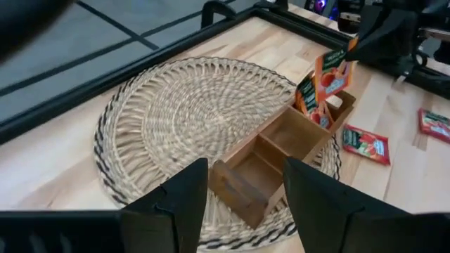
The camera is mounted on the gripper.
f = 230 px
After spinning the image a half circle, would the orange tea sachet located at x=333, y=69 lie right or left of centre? Left
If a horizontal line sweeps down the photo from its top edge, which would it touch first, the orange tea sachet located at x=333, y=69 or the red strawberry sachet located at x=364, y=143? The orange tea sachet
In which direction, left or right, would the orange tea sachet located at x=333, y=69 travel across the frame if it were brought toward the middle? Left
